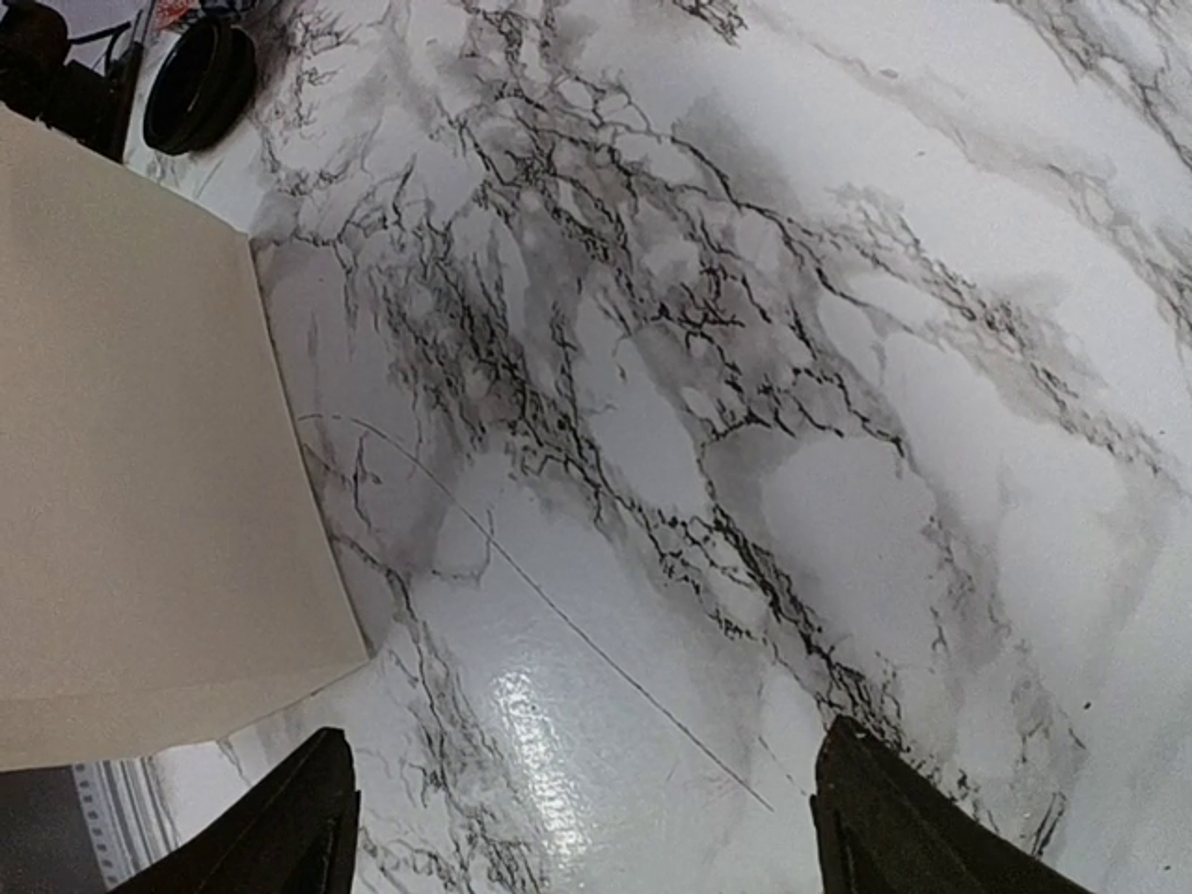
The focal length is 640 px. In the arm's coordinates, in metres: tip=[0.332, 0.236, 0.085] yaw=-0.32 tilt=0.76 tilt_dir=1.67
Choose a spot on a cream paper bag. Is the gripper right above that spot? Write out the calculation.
Cream paper bag: pixel (176, 606)
Going straight down, the gripper lands at: (688, 692)
Offset right in the picture ~ -0.119 m
Offset up in the picture ~ 0.021 m
Picture right, in the arm's axes = (cos(yaw), sin(yaw)) = (cos(-0.32), sin(-0.32)) = (0.949, -0.315)
Picture up, in the arm's axes = (-sin(yaw), cos(yaw)) = (0.315, 0.949)
Move = offset right * picture right + offset up * picture up = -0.119 * (0.949, -0.315) + 0.021 * (0.315, 0.949) = (-0.106, 0.057) m
Goal = tip + move = (0.332, 0.236) + (-0.106, 0.057) = (0.226, 0.293) m
Length of the move = sqrt((-0.106)**2 + 0.057**2) = 0.120 m
Lined up (within 0.02 m)? 0.120 >= 0.02, so no
